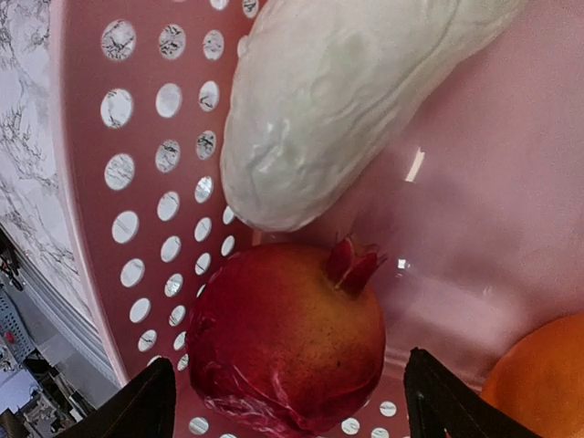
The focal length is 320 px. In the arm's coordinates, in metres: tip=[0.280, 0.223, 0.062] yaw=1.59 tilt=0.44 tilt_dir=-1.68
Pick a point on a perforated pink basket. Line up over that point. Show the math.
Perforated pink basket: pixel (479, 223)
Going straight down, the gripper lands at: (287, 375)
Offset right in the image ~ 0.053 m
Offset up in the image ~ 0.043 m
Image right, in the arm's axes = (cos(yaw), sin(yaw)) = (cos(1.59), sin(1.59)) = (-0.019, 1.000)
Image up, in the arm's axes = (-sin(yaw), cos(yaw)) = (-1.000, -0.019)
Move = offset right * image right + offset up * image up = 0.053 * (-0.019, 1.000) + 0.043 * (-1.000, -0.019) = (-0.044, 0.052) m
Target = tip + move = (0.280, 0.223) + (-0.044, 0.052) = (0.236, 0.275) m
Length of the move = sqrt((-0.044)**2 + 0.052**2) = 0.068 m
Lined up to begin with (within 0.02 m)? 0.068 >= 0.02, so no
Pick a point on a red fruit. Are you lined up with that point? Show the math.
Red fruit: pixel (286, 333)
Going straight down, the gripper lands at: (287, 375)
Offset right in the image ~ 0.002 m
Offset up in the image ~ 0.025 m
Image right, in the arm's axes = (cos(yaw), sin(yaw)) = (cos(1.59), sin(1.59)) = (-0.019, 1.000)
Image up, in the arm's axes = (-sin(yaw), cos(yaw)) = (-1.000, -0.019)
Move = offset right * image right + offset up * image up = 0.002 * (-0.019, 1.000) + 0.025 * (-1.000, -0.019) = (-0.025, 0.002) m
Target = tip + move = (0.280, 0.223) + (-0.025, 0.002) = (0.255, 0.225) m
Length of the move = sqrt((-0.025)**2 + 0.002**2) = 0.025 m
Lined up (within 0.02 m)? 0.025 >= 0.02, so no
